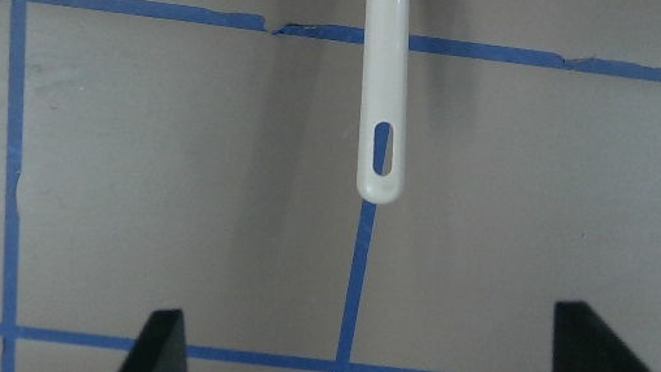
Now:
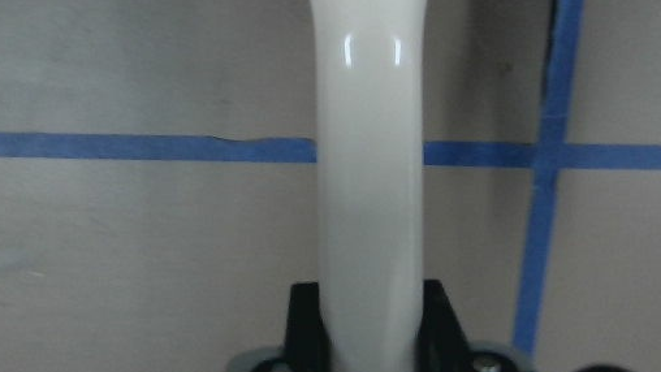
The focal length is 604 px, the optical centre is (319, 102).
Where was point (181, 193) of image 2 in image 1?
[180, 42]
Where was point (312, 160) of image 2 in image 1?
[260, 29]
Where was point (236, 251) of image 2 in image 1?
[207, 85]
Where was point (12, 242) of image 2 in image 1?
[69, 64]
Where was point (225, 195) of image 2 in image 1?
[206, 47]
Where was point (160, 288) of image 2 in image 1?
[156, 105]
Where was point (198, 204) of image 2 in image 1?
[188, 51]
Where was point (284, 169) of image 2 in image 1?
[242, 34]
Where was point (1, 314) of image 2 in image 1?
[50, 114]
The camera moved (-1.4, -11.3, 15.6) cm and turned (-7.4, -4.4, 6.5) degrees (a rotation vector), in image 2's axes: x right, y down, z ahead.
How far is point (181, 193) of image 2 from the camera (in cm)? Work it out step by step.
In image 1: (180, 42)
Lens distortion: small
Corrected for the turn = (180, 42) rotated by (7.4, 4.4, -6.5) degrees = (215, -23)
Parallax in y = -23 - 193 = -216 px
Pixels from centre = -23 - 102 = -125 px
Depth = (focal length * move down - pixels from centre * move ahead) / parallax = (604 * (-11.3) - (-125) * 15.6) / (-216) = (-6825.2 - (-1950)) / (-216) = -4875.2 / (-216) = 22.6 cm
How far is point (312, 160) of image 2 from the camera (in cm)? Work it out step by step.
In image 1: (260, 29)
Lens distortion: small
Corrected for the turn = (260, 29) rotated by (7.4, 4.4, -6.5) degrees = (293, -46)
Parallax in y = -46 - 160 = -206 px
Pixels from centre = -46 - 102 = -148 px
Depth = (focal length * move down - pixels from centre * move ahead) / parallax = (604 * (-11.3) - (-148) * 15.6) / (-206) = (-6825.2 - (-2308.8)) / (-206) = -4516.4 / (-206) = 21.9 cm
